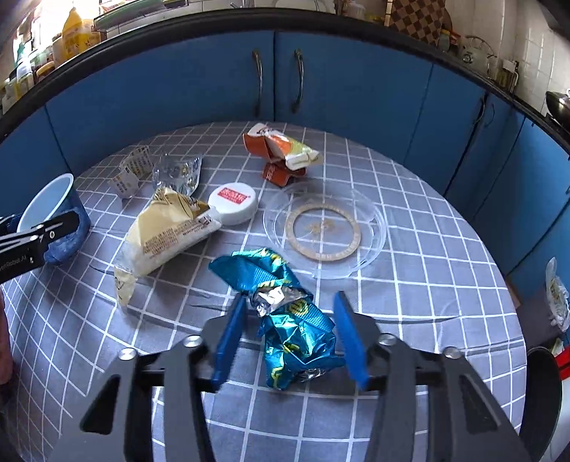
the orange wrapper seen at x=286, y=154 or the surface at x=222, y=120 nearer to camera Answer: orange wrapper seen at x=286, y=154
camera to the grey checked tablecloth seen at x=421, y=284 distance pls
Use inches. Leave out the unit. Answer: 5.5
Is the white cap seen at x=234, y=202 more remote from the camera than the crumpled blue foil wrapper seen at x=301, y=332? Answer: yes
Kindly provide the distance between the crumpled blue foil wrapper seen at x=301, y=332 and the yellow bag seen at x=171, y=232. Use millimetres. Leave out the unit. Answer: 94
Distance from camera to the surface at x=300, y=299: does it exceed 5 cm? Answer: yes
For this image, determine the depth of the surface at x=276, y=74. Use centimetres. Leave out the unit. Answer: 29.8
